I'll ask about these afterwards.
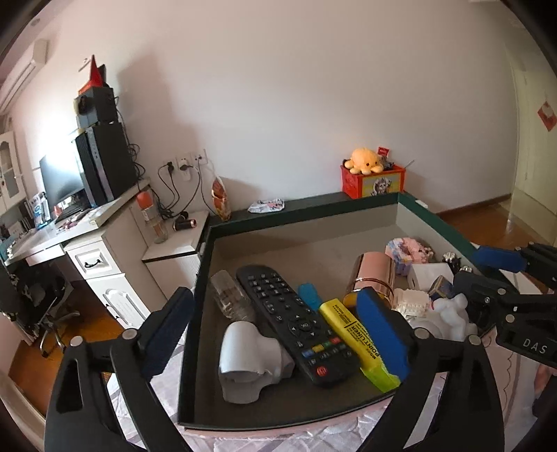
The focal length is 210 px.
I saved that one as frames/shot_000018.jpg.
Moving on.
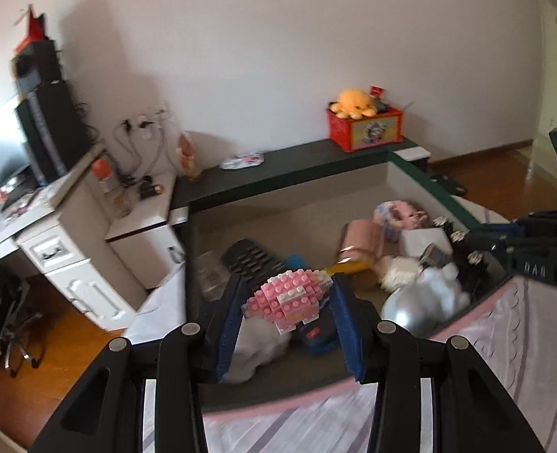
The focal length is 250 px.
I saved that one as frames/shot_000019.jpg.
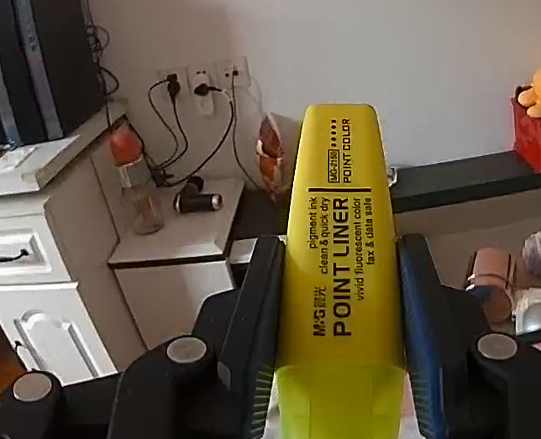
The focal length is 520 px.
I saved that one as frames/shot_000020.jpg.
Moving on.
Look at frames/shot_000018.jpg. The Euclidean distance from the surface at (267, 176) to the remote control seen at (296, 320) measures 106 cm.
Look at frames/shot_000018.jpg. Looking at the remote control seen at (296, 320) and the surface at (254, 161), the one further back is the surface at (254, 161).
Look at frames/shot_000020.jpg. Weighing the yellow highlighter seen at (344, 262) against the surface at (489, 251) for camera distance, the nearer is the yellow highlighter seen at (344, 262).
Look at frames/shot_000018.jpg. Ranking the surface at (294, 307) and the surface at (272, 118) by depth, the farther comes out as the surface at (272, 118).
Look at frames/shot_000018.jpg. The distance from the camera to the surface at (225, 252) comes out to 28 cm.
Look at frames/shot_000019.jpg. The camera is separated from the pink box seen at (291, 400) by 13 cm.
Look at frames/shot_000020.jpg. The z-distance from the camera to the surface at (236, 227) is 132 cm.
